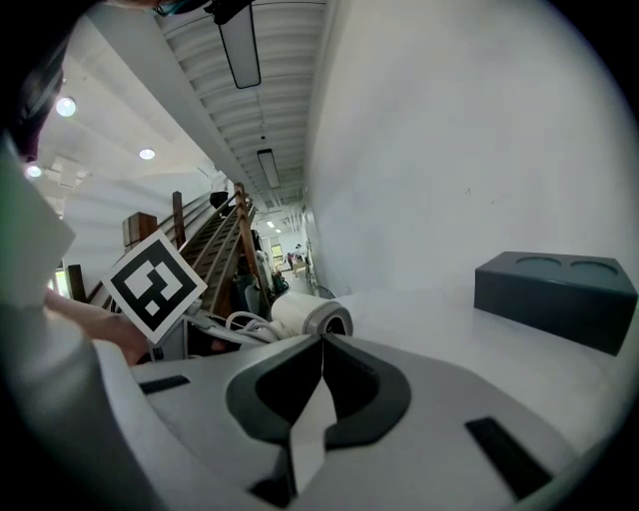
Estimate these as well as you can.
Please compare the spot at pixel 400,175 and the spot at pixel 325,263 and say which is nearer to the camera. Answer in JSON.
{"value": "spot at pixel 400,175"}

depth from camera for the spot at pixel 285,155
Give it in feet. A rough figure will do. Answer in JSON.
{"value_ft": 8}

Quick one: depth of the spot at pixel 337,180? Give it in feet. A rough figure will do. Answer in JSON.
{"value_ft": 4}

Range to the spot at pixel 416,146? Give it in feet. A rough figure will do. Answer in JSON.
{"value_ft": 1}

Kindly provide the distance between the spot at pixel 310,179 and the spot at pixel 325,263. Give it in feet. A rough figure will do. Answer in JSON.
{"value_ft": 5}

Which sits closer to the camera, the spot at pixel 268,233 or the spot at pixel 310,179, in this frame? Answer in JSON.
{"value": "spot at pixel 310,179"}

In three-dimensional space, how far apart are the spot at pixel 268,233 and the spot at pixel 337,180? Give it in feet. A rough figure will do. Answer in JSON.
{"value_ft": 12}

